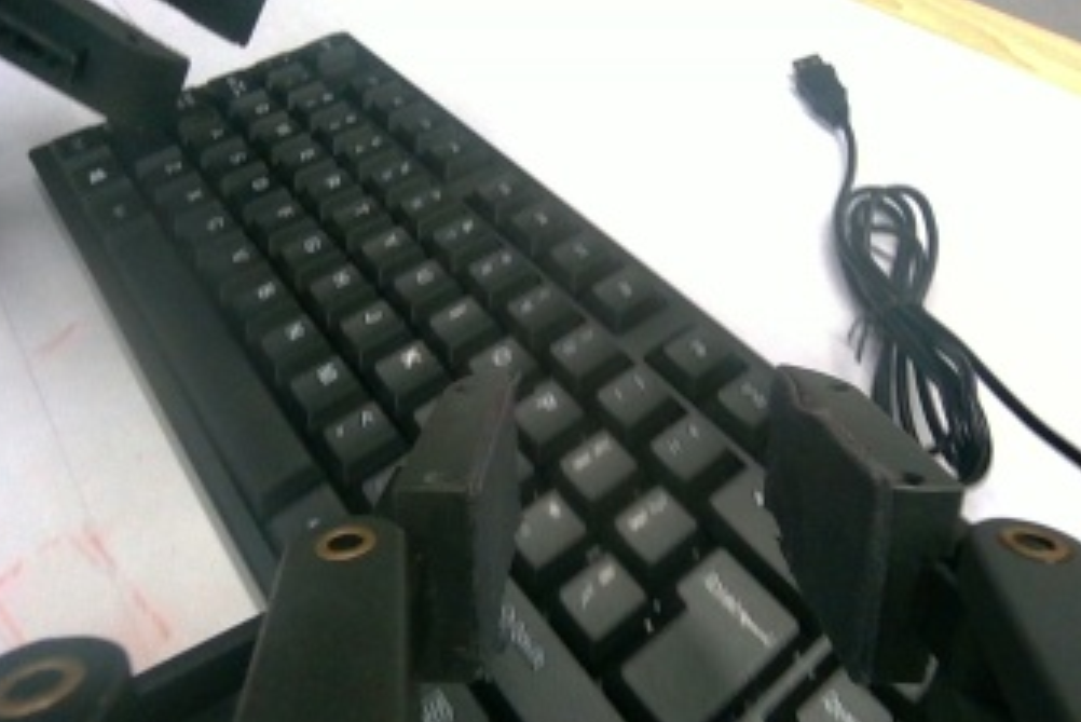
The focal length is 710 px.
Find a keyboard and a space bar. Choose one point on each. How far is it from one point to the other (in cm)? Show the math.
Keyboard: pixel (338, 263), depth ≈ 20.2 cm
Space bar: pixel (257, 441), depth ≈ 16.7 cm
Gap in the image plane ≈ 4.9 cm
Depth gap = 20.2 − 16.7 = 3.5 cm
Total distance = √(gap in the image plane² + depth gap²) = √(4.9² + 3.5²) = 6.0 cm
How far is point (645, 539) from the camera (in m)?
0.148
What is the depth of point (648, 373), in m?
0.177
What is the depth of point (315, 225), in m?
0.212
